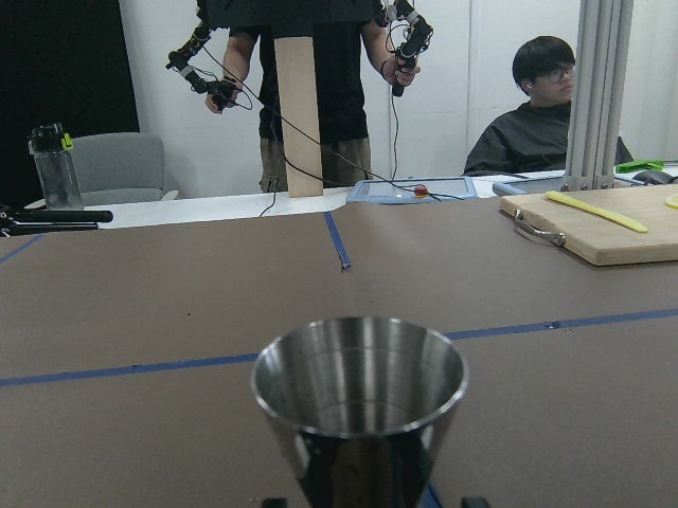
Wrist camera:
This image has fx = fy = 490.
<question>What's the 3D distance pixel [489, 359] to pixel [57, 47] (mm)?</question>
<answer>2489mm.</answer>
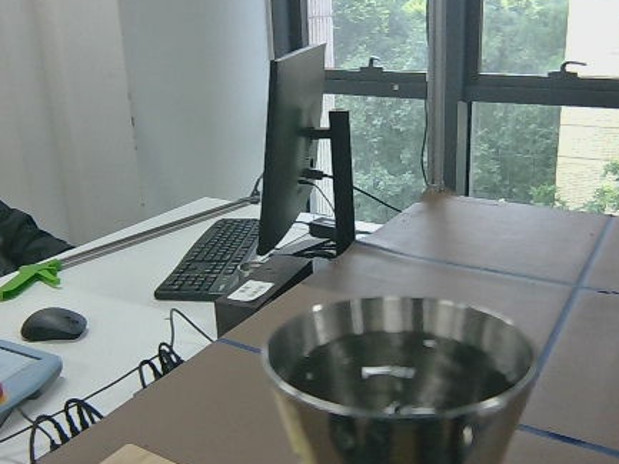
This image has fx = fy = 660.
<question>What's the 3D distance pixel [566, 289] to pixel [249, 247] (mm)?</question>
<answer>691mm.</answer>
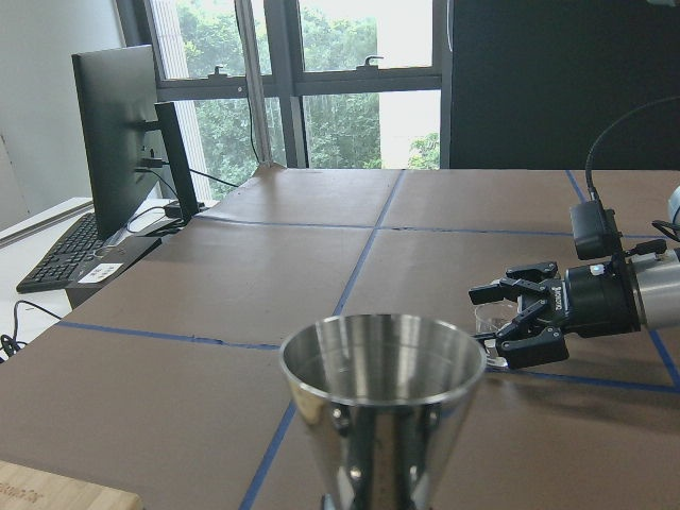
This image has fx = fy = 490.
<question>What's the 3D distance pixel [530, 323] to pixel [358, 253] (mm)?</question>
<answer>391mm.</answer>
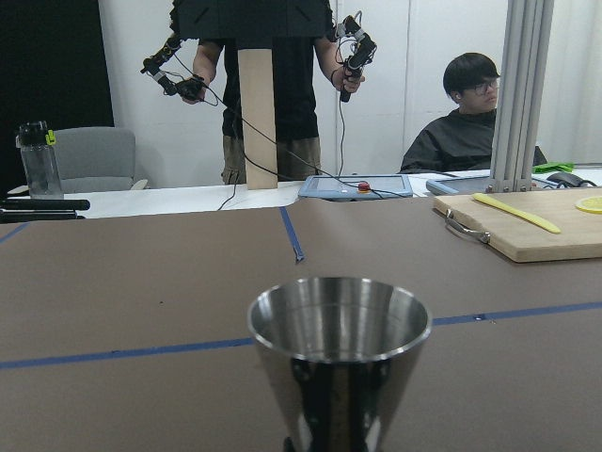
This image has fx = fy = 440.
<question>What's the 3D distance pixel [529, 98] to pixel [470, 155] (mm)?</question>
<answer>1057mm.</answer>
